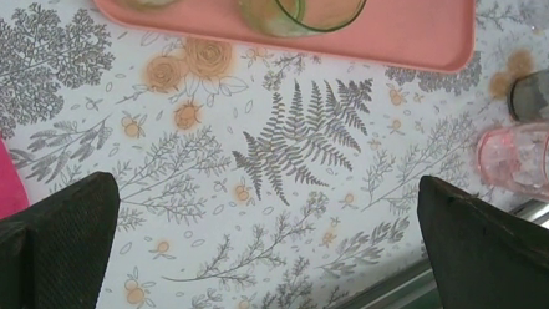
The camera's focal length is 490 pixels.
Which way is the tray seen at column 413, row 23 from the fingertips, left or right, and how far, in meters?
0.148 m to the right
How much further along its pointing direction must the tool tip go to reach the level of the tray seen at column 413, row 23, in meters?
about 0.313 m
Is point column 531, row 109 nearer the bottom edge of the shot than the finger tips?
no
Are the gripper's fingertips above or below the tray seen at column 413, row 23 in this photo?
below
